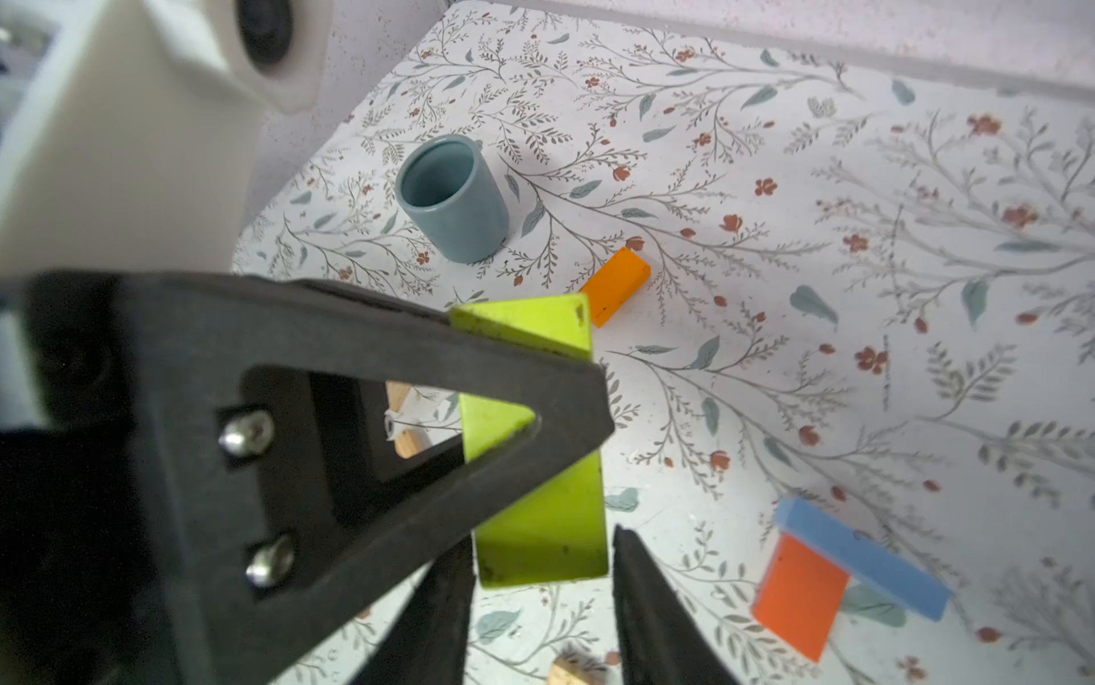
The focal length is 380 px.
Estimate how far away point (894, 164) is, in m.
0.281
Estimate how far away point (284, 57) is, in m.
0.083
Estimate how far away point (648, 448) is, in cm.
25.3
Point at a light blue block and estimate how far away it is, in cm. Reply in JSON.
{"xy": [914, 591], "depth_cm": 16.1}
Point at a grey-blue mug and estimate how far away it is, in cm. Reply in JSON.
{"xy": [473, 232], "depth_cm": 31.7}
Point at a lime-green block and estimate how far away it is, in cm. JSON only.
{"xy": [545, 540], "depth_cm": 8.5}
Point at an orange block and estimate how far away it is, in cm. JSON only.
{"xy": [796, 605], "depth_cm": 19.1}
